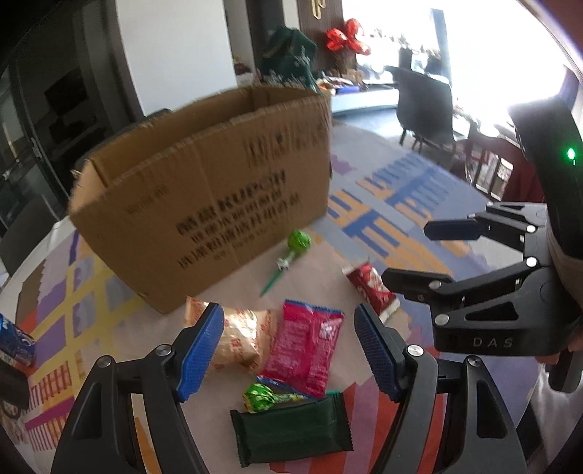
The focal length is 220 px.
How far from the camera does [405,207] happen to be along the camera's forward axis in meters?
0.279

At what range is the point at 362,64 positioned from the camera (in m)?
2.101

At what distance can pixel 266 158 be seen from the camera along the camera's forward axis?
167 mm

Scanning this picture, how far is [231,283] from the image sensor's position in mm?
229

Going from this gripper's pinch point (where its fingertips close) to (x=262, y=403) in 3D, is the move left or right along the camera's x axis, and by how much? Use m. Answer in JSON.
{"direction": "left", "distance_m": 0.019}

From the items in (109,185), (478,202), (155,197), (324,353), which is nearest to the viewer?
(155,197)

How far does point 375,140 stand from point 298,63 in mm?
225

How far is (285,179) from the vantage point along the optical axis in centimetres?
19.5

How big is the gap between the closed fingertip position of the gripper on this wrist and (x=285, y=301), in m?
0.076

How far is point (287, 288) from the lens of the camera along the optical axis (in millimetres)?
220

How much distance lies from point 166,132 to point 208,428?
0.312 m

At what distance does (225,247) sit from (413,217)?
237 mm

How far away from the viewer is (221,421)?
0.140 metres

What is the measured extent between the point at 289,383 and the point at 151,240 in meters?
0.152

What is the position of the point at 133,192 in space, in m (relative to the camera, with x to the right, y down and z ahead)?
(-0.099, -0.035, 0.116)

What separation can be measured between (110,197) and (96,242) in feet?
0.119

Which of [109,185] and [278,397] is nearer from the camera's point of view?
[278,397]

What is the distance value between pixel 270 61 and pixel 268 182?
0.934 ft

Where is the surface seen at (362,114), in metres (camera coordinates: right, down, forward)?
(0.944, -1.717, 2.410)

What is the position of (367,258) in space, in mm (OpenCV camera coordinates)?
(86, 12, 234)

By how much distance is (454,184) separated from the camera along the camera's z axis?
308 mm

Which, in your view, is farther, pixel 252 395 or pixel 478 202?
pixel 478 202

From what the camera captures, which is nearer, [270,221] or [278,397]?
[278,397]

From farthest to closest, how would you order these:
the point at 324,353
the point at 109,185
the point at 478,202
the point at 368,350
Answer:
1. the point at 478,202
2. the point at 109,185
3. the point at 324,353
4. the point at 368,350

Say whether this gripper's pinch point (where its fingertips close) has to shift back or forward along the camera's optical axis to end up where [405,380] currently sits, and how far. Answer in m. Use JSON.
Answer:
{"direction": "back", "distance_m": 0.069}

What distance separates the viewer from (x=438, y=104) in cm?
84.1

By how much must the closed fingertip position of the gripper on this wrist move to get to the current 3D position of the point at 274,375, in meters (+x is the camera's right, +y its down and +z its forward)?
(-0.011, 0.066, 0.026)
